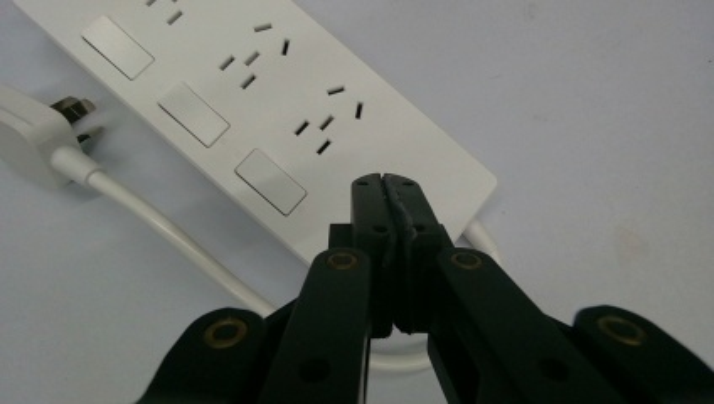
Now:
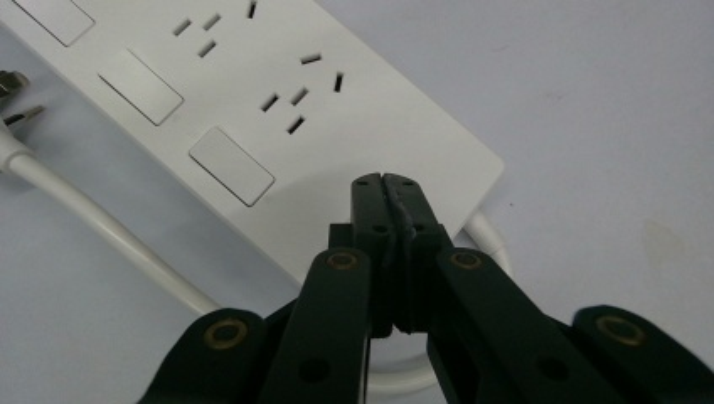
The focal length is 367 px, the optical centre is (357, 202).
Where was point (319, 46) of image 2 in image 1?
[342, 79]
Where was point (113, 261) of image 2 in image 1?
[165, 260]
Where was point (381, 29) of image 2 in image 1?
[392, 60]
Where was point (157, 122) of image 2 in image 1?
[208, 144]
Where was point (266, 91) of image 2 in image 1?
[299, 118]
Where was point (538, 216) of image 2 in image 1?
[526, 223]
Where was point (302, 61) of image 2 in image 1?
[328, 92]
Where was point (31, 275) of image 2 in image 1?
[96, 271]
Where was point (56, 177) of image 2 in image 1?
[127, 191]
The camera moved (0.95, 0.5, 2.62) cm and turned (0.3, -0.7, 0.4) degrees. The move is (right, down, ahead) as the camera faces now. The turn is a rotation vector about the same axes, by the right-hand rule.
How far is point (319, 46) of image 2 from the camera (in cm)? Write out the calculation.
In image 1: (342, 79)
Lens distortion: small
Corrected for the turn = (342, 79) rotated by (-0.3, 0.7, -0.4) degrees = (346, 81)
Parallax in y = 81 - 46 = 35 px
Pixels from centre = 81 - 202 = -121 px
Depth = (focal length * move down - pixels from centre * move ahead) / parallax = (367 * 0.5 - (-121) * 2.62) / 35 = (183.5 - (-317.02)) / 35 = 500.52 / 35 = 14.3 cm
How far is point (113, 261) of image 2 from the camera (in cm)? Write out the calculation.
In image 1: (165, 260)
Lens distortion: small
Corrected for the turn = (165, 260) rotated by (-0.3, 0.7, -0.4) degrees = (171, 263)
Parallax in x = 171 - 113 = 58 px
Pixels from centre = 171 - 357 = -186 px
Depth = (focal length * move right - pixels from centre * move ahead) / parallax = (367 * 0.95 - (-186) * 2.62) / 58 = (348.65 - (-487.32)) / 58 = 835.97 / 58 = 14.4 cm
